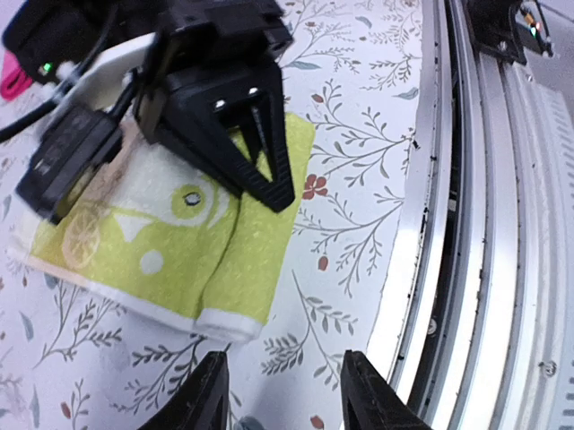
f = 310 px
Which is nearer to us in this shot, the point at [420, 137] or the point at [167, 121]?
point at [167, 121]
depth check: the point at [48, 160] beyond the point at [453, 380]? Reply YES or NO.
NO
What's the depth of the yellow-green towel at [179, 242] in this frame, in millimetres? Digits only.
165
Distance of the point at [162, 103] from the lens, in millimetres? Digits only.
133
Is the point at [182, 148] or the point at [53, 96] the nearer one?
point at [53, 96]
